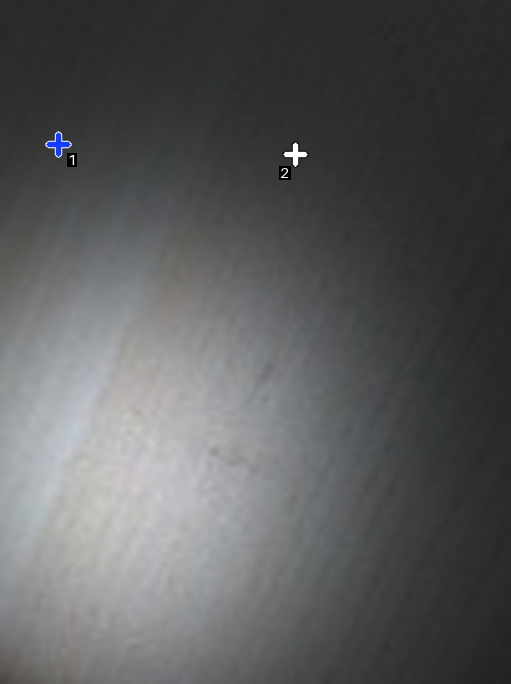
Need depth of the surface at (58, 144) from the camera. 12.9 centimeters
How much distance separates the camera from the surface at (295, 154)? 11.3 centimeters
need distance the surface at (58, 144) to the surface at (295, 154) 3.1 centimeters
